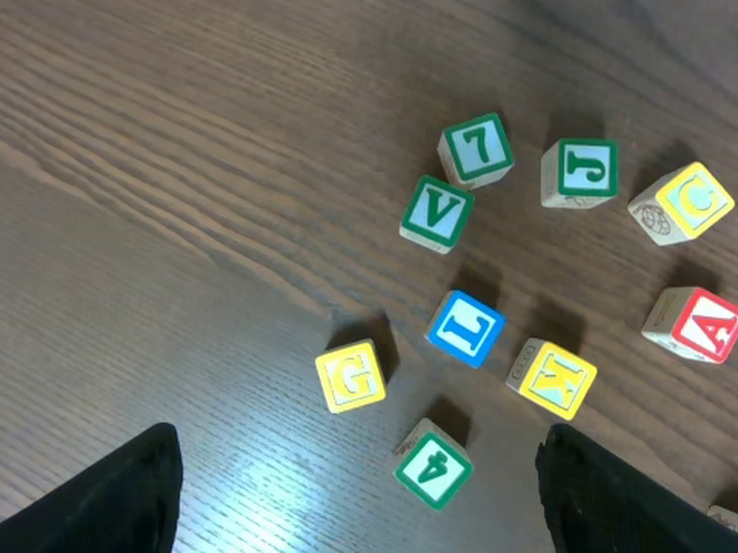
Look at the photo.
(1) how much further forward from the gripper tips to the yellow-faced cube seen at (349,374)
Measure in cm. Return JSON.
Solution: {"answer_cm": 13.7}
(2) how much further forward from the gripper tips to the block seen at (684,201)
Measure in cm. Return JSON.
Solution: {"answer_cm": 17.1}
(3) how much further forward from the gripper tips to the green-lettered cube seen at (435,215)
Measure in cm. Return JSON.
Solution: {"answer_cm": 17.4}
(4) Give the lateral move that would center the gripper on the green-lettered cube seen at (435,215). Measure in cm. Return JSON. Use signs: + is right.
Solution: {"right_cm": 4.2}
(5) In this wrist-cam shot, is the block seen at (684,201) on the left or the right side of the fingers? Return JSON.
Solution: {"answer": "right"}
